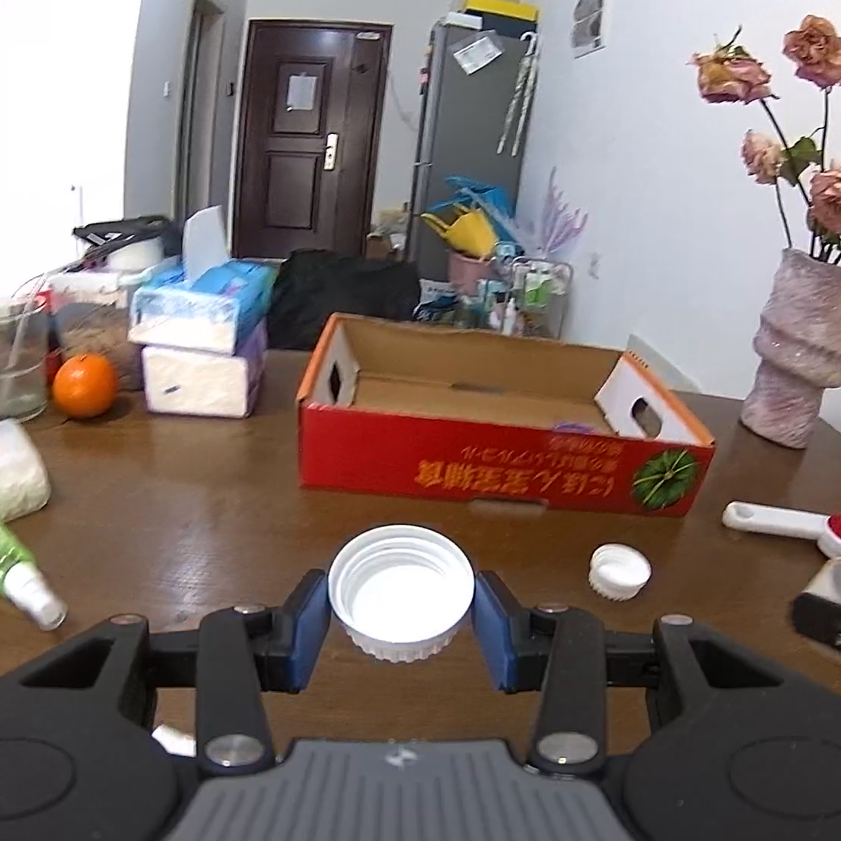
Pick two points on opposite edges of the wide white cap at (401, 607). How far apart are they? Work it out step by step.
Actual size: about 3.7 cm
Opposite edges: (401, 524), (401, 662)
Apparent size = 662 - 524 = 138 px
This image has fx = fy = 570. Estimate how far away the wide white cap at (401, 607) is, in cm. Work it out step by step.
Distance = focal length * actual size / apparent size = 570 * 3.7 / 138 = 15.3 cm
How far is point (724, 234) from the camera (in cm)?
111.4
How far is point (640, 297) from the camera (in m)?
1.540
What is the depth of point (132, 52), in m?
1.935
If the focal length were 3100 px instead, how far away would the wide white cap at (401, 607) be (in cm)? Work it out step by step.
Distance = focal length * actual size / apparent size = 3100 * 3.7 / 138 = 83.1 cm
